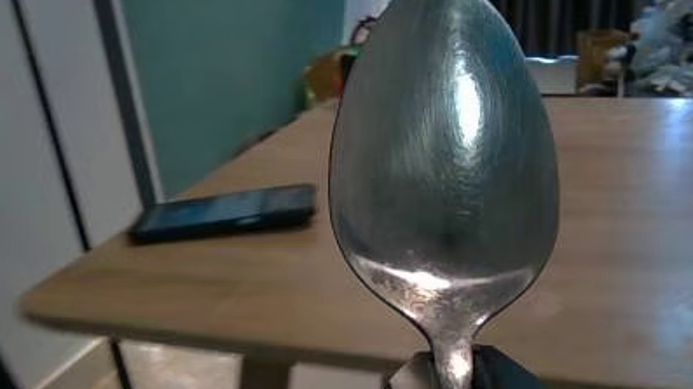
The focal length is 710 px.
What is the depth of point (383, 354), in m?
0.370
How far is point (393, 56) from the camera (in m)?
0.130
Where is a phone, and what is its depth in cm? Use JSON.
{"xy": [285, 206], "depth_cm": 55.1}
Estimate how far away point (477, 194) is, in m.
0.122
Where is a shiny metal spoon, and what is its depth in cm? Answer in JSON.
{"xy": [444, 166], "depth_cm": 12.2}
